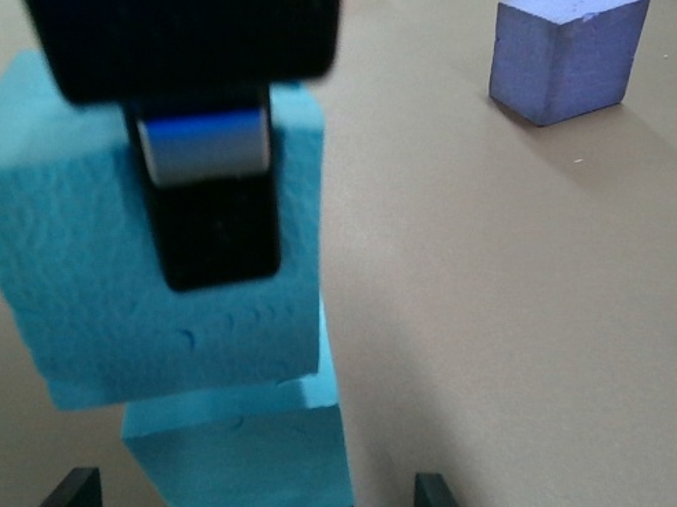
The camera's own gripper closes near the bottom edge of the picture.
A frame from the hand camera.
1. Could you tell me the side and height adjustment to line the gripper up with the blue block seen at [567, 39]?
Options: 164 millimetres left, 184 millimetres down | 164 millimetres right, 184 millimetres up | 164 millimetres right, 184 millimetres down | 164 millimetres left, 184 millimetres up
164 millimetres right, 184 millimetres up
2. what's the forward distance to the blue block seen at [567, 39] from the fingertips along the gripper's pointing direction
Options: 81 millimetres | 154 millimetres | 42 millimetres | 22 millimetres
154 millimetres
